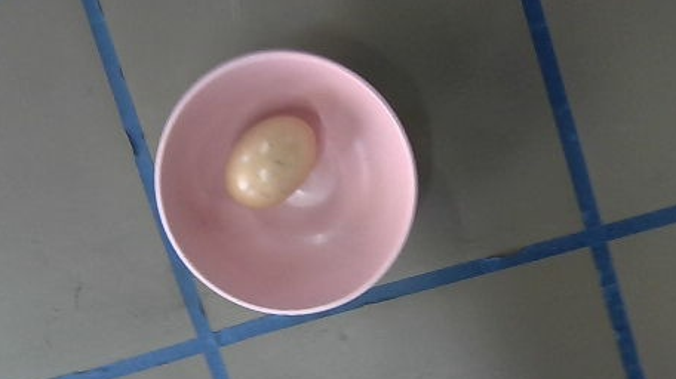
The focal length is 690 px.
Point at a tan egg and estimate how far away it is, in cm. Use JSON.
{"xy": [273, 157], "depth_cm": 37.9}
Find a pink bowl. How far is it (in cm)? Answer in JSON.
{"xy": [300, 256], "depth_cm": 38.7}
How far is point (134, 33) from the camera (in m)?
0.402
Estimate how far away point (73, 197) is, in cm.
41.9
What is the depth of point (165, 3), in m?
0.398
